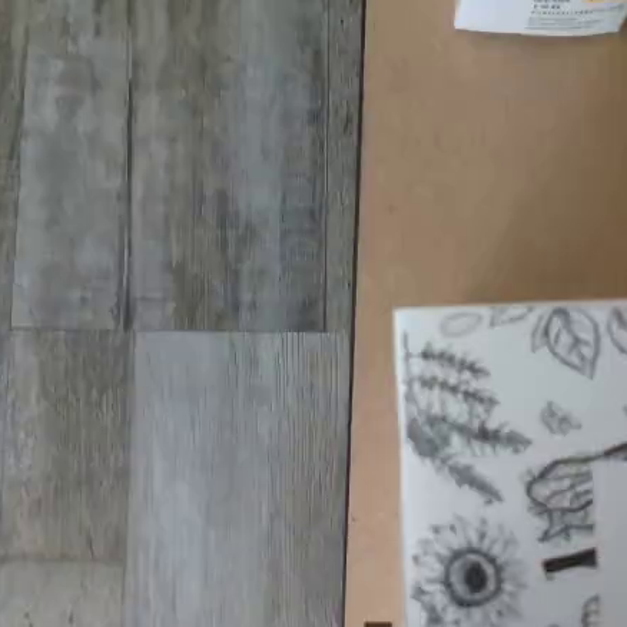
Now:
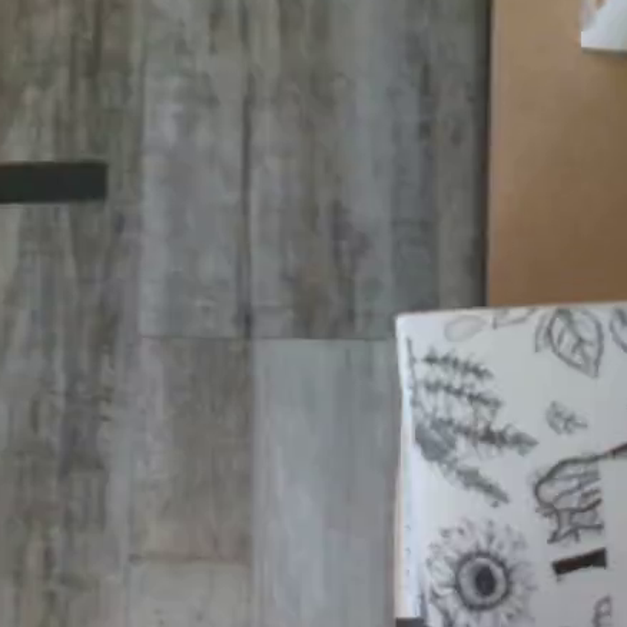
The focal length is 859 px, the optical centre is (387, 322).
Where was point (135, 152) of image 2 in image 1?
[14, 136]
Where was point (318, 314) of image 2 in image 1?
[202, 305]
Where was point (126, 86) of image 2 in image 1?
[7, 69]
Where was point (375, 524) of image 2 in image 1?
[258, 523]
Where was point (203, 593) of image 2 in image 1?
[76, 595]
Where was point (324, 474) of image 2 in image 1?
[205, 471]
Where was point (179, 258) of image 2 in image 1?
[57, 246]
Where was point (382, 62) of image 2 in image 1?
[272, 48]
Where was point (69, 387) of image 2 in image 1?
out of view
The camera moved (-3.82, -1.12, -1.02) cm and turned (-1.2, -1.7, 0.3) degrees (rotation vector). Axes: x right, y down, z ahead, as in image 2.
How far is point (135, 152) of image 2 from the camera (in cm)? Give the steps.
Match in image 1: (14, 136)
Lens distortion: small
With the camera's turn undone = (14, 136) rotated by (1.2, 1.7, -0.3) degrees = (41, 121)
Shift in x = 41 - 135 = -94 px
Pixels from centre = 41 - 387 = -346 px
Depth = (focal length * move right - pixels from centre * move ahead) / shift = (859 * (-3.82) - (-346) * (-1.02)) / (-94) = (-3281.38 - 352.92) / (-94) = -3634.3 / (-94) = 38.7 cm
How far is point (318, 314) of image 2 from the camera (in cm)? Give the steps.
Match in image 1: (202, 305)
Lens distortion: small
With the camera's turn undone = (202, 305) rotated by (1.2, 1.7, -0.3) degrees = (228, 288)
Shift in x = 228 - 318 = -90 px
Pixels from centre = 228 - 387 = -159 px
Depth = (focal length * move right - pixels from centre * move ahead) / shift = (859 * (-3.82) - (-159) * (-1.02)) / (-90) = (-3281.38 - 162.18) / (-90) = -3443.56 / (-90) = 38.3 cm
